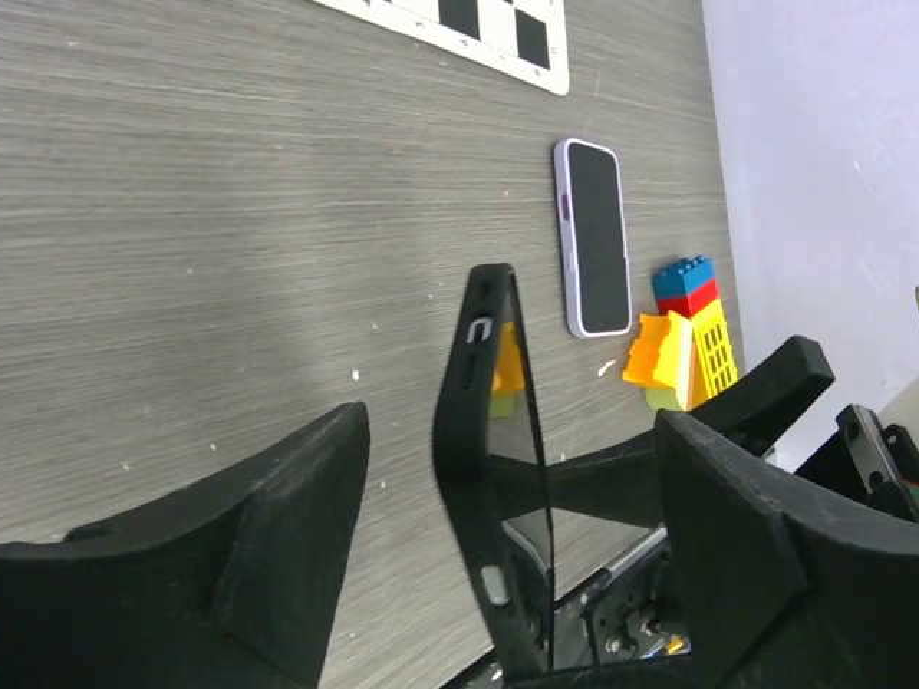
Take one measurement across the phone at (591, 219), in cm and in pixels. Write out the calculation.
True size ~ 15.2 cm
Opposite edges: (585, 141), (601, 334)
Apparent size = sqrt((601 - 585)**2 + (334 - 141)**2) = 194 px
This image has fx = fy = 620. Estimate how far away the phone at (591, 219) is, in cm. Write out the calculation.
Depth = focal length * true size / apparent size = 620 * 15.2 / 194 = 48.6 cm
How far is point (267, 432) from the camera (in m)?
0.29
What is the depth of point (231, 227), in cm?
28.6
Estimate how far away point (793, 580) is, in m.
0.07
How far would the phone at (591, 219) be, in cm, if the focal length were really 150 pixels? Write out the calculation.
Depth = focal length * true size / apparent size = 150 * 15.2 / 194 = 11.8 cm
